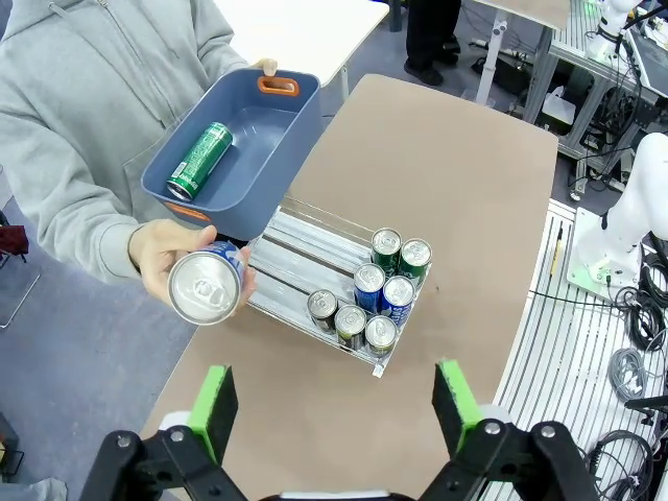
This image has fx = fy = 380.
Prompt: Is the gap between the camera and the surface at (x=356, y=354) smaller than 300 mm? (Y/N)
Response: N

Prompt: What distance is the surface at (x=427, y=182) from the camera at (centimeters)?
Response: about 85.0 cm

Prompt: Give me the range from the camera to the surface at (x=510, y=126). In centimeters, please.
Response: about 91.2 cm

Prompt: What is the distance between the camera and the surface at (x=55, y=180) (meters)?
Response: about 0.456 m

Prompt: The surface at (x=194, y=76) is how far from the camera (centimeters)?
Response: about 62.9 cm

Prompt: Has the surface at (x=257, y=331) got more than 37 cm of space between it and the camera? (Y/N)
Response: Y

